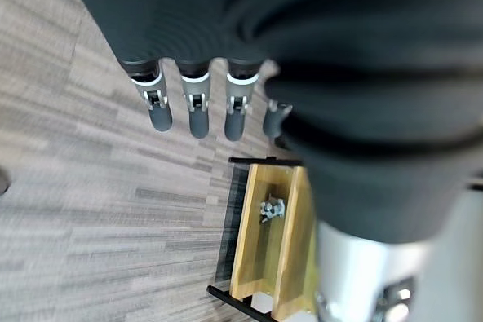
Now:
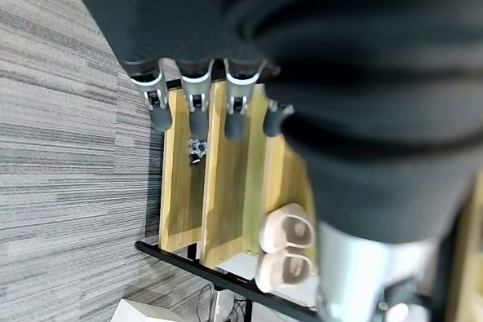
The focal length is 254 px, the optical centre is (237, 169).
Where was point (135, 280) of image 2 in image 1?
[203, 321]
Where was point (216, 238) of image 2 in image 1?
[285, 295]
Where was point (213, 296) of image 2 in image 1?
out of view
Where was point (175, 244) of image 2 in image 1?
[241, 293]
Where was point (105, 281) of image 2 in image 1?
[184, 318]
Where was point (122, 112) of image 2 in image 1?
[214, 177]
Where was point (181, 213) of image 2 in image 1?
[249, 265]
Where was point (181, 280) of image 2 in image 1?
out of view
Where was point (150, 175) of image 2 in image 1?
[224, 228]
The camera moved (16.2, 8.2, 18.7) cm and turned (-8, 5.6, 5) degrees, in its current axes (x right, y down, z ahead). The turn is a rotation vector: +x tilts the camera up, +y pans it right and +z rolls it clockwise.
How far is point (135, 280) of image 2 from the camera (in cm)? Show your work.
In image 1: (203, 321)
Lens distortion: small
With the camera's turn undone = (203, 321) rotated by (8, -5.6, -5) degrees = (192, 281)
Shift in x = 192 - 135 = 57 px
Pixels from centre = 192 - 237 = -45 px
Depth = (focal length * move right - pixels from centre * move ahead) / shift = (254 * 16.2 - (-45) * 18.7) / 57 = (4114.8 - (-841.5)) / 57 = 4956.3 / 57 = 87.0 cm
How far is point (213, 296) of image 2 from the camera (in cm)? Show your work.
In image 1: out of view, so can't triangulate
Estimated depth ~ 127.1 cm
